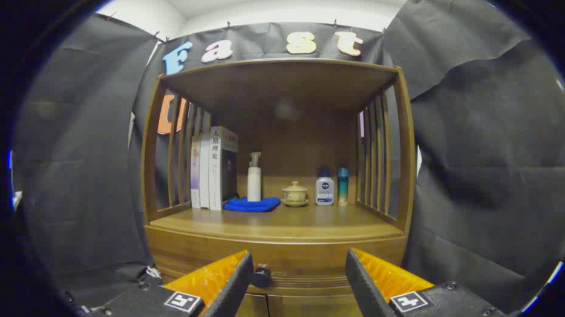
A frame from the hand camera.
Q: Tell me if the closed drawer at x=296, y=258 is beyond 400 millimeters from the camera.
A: No.
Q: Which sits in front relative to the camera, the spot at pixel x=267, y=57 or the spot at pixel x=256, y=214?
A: The spot at pixel x=256, y=214.
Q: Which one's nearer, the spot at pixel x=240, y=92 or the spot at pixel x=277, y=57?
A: The spot at pixel x=240, y=92.
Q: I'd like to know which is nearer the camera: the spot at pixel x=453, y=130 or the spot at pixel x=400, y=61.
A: The spot at pixel x=453, y=130.
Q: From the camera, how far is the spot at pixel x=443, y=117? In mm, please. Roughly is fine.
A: Around 619 millimeters.
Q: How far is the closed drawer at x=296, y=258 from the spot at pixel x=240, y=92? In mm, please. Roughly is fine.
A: Around 479 millimeters.
